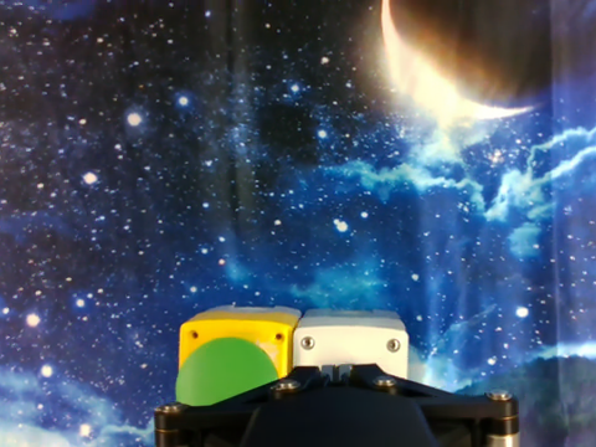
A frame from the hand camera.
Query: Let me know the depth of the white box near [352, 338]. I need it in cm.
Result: about 33.6 centimeters
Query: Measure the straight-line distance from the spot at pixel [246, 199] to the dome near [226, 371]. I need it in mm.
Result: about 134 millimeters
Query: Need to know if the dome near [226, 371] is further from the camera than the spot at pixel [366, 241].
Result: no
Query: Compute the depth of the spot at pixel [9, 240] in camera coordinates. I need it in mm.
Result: about 430 millimeters
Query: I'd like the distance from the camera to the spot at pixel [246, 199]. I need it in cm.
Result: about 41.4 centimeters
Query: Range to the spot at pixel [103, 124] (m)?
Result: about 0.423 meters
